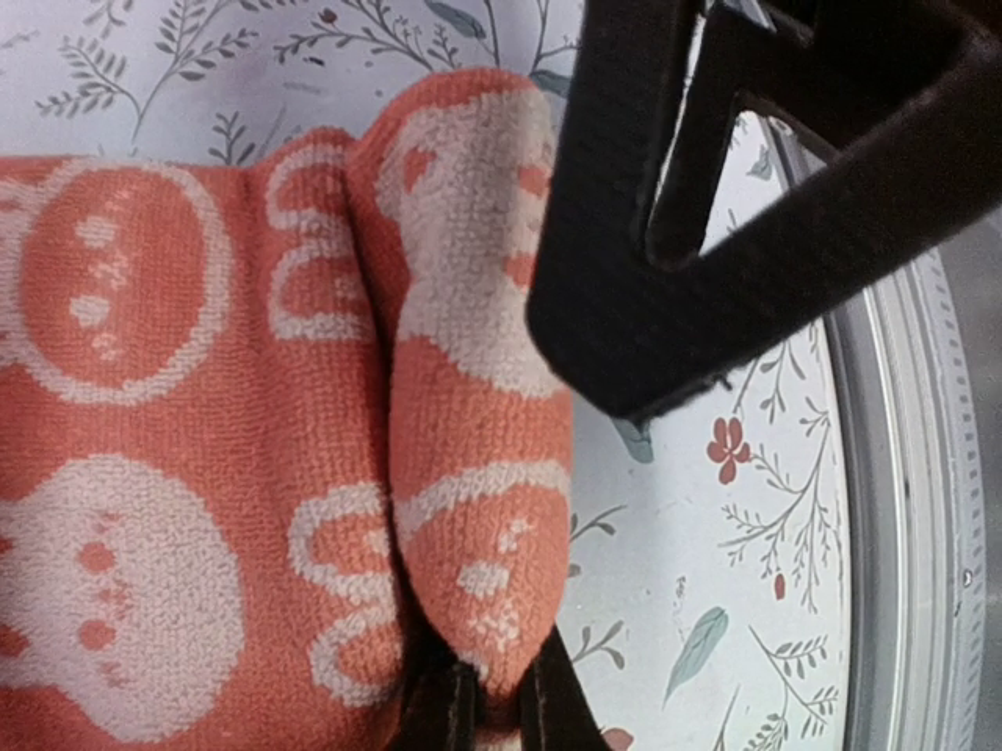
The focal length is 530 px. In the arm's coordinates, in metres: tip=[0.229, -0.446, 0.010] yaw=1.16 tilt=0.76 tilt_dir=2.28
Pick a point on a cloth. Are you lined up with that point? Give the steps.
Cloth: pixel (279, 391)
Where the gripper would land if lowered vertically: (474, 622)
Error right in the image ≈ -0.041 m
Error up in the image ≈ 0.044 m
Image right, in the arm's axes = (cos(yaw), sin(yaw)) = (cos(1.16), sin(1.16)) = (0.399, 0.917)
Image up, in the arm's axes = (-sin(yaw), cos(yaw)) = (-0.917, 0.399)
Move = error right × image right + error up × image up = -0.041 × (0.399, 0.917) + 0.044 × (-0.917, 0.399) = (-0.057, -0.020) m
New position = tip + move = (0.229, -0.446) + (-0.057, -0.020) = (0.172, -0.466) m
Distance to move = √((-0.057)² + (-0.020)²) = 0.060 m
Lined up (within 0.02 m)? 0.060 ≥ 0.02, so no
